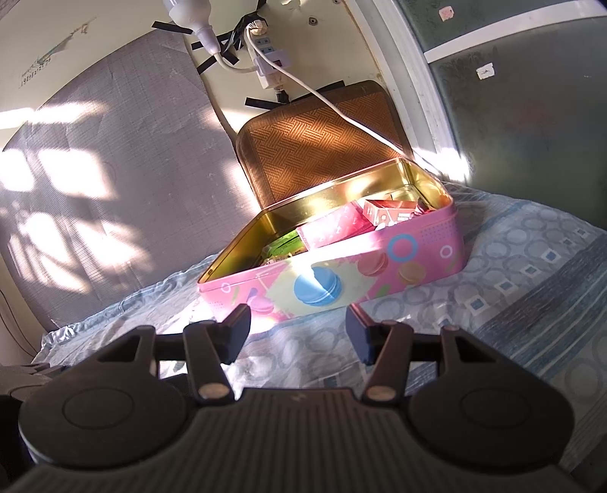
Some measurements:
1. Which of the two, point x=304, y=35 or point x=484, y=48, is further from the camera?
I'd go with point x=304, y=35.
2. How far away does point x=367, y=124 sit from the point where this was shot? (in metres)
Its depth is about 0.568 meters.
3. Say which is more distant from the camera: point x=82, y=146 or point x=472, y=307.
Point x=82, y=146 is the farther one.
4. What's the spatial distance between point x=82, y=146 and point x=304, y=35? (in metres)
It comes to 0.568 meters.
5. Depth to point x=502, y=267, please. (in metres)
Maybe 0.214 meters.
